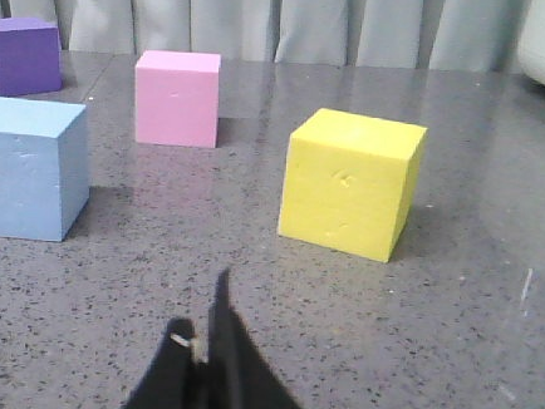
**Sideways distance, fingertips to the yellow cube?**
7.7 centimetres to the right.

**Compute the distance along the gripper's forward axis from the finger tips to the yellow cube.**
20.4 centimetres.

